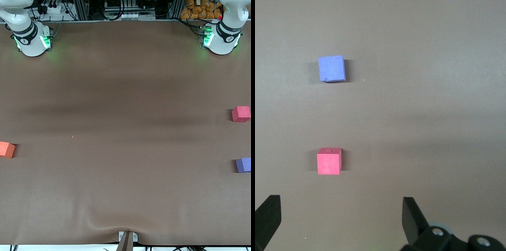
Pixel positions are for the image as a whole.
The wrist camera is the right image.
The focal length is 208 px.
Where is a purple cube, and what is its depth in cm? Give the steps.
Location: (331, 69)
Opposite edges: (331, 55), (332, 82)
Span in the image = √((332 - 331)² + (82 - 55)²) = 27 px
Actual span ≈ 6.5 cm
Depth = focal length × actual span / span in the image = 208 × 6.5 / 27 = 50.1 cm
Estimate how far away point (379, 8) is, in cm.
54.2
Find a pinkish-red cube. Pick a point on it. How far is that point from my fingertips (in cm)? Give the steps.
Where the fingertips would meet: at (341, 208), depth ≈ 16.4 cm
Pinkish-red cube: at (329, 162), depth ≈ 55.9 cm
Ahead = object depth - fingertip depth = 55.9 - 16.4 = 39.5 cm
Right of the fingertips ≈ -5.8 cm
Down from the fingertips ≈ 2.3 cm
Total distance = √(ahead² + right² + down²) = √(39.5² + (-5.8)² + 2.3²) = 40.0 cm
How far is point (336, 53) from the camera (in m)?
0.565
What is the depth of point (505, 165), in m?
0.610
